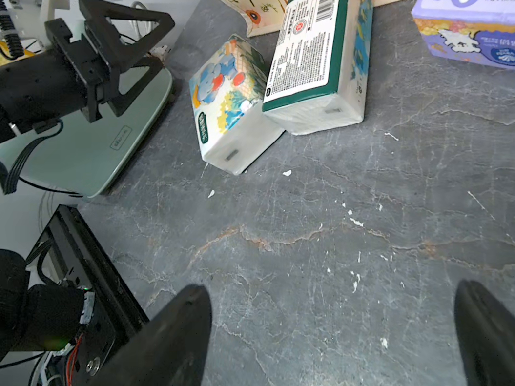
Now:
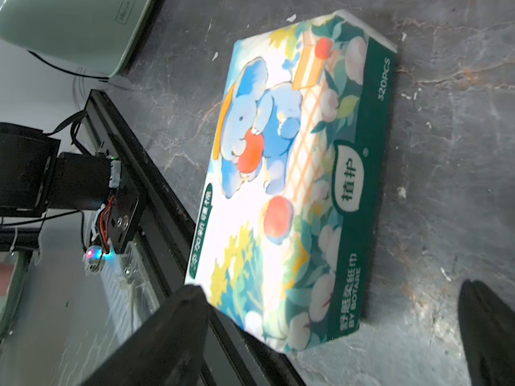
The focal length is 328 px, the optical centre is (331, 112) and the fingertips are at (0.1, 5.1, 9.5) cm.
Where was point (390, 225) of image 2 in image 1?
[375, 373]
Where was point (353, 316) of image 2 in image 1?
out of view
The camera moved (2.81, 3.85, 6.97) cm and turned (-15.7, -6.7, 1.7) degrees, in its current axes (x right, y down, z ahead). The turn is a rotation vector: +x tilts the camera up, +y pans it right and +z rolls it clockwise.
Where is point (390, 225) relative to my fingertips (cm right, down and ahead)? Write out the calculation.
In image 1: (375, 373)
Lens distortion: small, but non-square pixels can throw off triangulation
Estimated depth ≈ 17.1 cm
Right of the camera ≈ 3.1 cm
Down from the camera ≈ 5.5 cm
Offset = (right, down, depth) − fingertips = (3.1, 5.5, 17.1) − (0.1, 5.1, 9.5) = (3.0, 0.4, 7.6) cm
Between the fingers? no
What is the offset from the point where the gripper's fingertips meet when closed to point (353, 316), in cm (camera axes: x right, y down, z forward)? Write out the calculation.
In image 1: out of view, so can't triangulate
Estimated depth ≈ 15.7 cm
Right of the camera ≈ 1.0 cm
Down from the camera ≈ 9.1 cm
Offset = (right, down, depth) − fingertips = (1.0, 9.1, 15.7) − (0.1, 5.1, 9.5) = (0.9, 4.0, 6.2) cm
Between the fingers? no
